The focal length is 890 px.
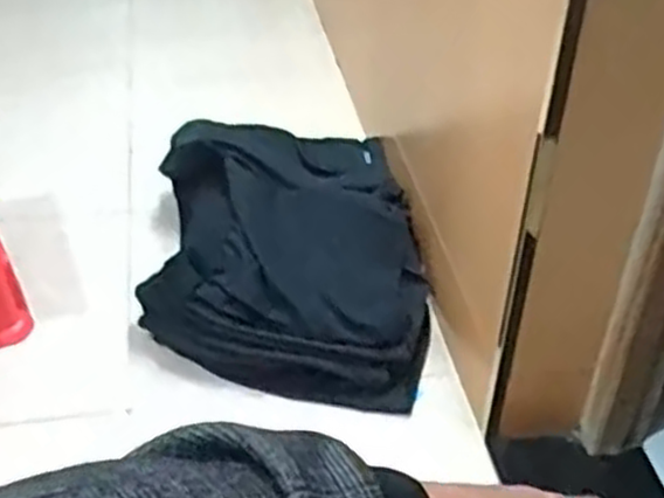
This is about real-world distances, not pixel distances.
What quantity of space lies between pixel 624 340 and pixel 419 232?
52.4cm

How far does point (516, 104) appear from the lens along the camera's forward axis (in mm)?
1358

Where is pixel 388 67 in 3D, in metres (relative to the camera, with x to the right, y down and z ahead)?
(0.106, -0.339, 1.663)

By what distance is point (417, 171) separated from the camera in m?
1.68

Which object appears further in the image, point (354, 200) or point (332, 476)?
point (354, 200)

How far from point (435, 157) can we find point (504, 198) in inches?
10.04

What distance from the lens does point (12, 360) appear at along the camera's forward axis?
1.52 m

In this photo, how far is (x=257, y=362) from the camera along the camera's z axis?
1383mm

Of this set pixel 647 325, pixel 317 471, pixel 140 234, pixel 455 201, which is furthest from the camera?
pixel 140 234

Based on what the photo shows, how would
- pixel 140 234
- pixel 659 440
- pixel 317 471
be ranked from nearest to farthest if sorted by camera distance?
pixel 317 471, pixel 659 440, pixel 140 234

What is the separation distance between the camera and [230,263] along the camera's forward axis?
1415mm

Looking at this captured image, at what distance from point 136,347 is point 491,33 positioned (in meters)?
0.76

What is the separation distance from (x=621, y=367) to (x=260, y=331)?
0.54 m

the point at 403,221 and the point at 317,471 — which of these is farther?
the point at 403,221

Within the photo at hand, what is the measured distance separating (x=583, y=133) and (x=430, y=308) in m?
0.42

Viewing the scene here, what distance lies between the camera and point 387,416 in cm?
137.3

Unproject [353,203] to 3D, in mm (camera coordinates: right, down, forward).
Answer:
(38, -80, 1576)

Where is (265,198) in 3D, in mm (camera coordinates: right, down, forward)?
(-115, -88, 1555)

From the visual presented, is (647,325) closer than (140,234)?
Yes

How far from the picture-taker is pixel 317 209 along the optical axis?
1.56m

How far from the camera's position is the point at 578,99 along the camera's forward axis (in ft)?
3.92

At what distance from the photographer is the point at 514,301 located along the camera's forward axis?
1.19m

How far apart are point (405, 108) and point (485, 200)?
0.913 feet
